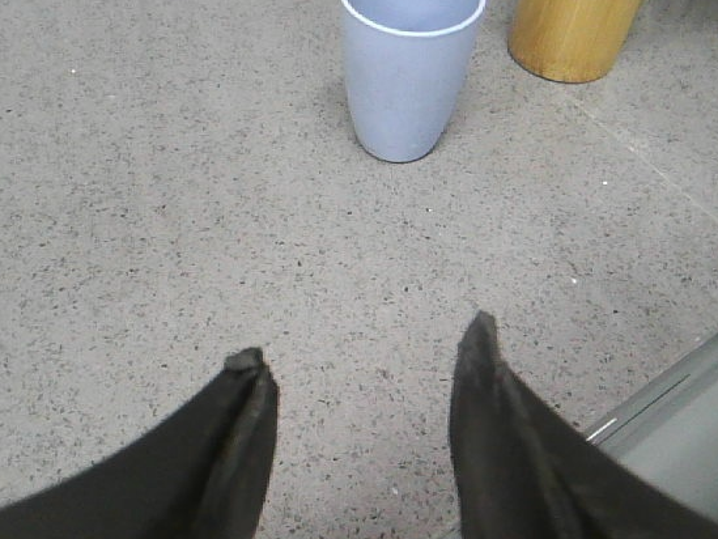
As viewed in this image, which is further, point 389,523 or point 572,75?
point 572,75

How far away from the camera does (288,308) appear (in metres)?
0.35

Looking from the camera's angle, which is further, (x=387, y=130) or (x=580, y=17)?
(x=580, y=17)

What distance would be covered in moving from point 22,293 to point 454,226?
0.24m

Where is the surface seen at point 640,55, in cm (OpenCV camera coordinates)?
(21.5, -16.3, 48.2)

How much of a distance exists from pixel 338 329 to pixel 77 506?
274 mm

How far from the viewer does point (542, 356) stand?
1.100ft

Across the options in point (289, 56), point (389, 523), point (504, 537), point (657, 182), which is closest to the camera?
point (504, 537)

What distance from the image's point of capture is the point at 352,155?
41.3 centimetres

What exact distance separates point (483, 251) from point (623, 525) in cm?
31.1

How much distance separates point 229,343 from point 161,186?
11.9cm

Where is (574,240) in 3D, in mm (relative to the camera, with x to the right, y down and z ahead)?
(129, -18, 379)

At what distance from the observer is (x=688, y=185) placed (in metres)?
0.41

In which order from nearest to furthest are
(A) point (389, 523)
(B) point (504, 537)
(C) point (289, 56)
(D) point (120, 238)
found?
(B) point (504, 537)
(A) point (389, 523)
(D) point (120, 238)
(C) point (289, 56)

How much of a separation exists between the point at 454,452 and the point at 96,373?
0.824 ft

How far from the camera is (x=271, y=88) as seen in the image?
1.471ft

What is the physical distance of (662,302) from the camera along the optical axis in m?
0.36

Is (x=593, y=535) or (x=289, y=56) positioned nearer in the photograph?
(x=593, y=535)

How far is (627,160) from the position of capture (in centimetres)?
41.8

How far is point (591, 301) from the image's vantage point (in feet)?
1.17

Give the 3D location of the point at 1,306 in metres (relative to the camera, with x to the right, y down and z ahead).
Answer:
(-0.186, 0.019, 0.343)

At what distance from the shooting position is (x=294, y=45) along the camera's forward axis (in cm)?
47.7

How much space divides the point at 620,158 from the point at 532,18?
0.12 m
